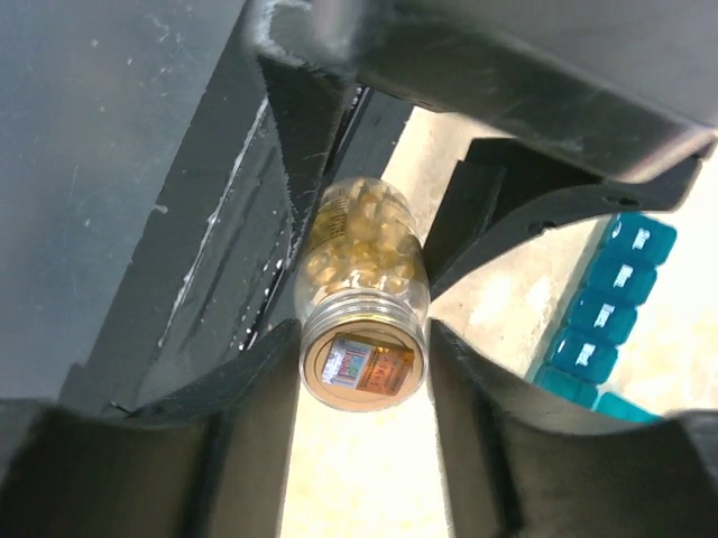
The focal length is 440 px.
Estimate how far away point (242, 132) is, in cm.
33.2
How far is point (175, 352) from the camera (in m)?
0.34
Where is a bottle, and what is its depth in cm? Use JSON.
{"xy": [362, 283], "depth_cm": 14.4}
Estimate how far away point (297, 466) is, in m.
0.34
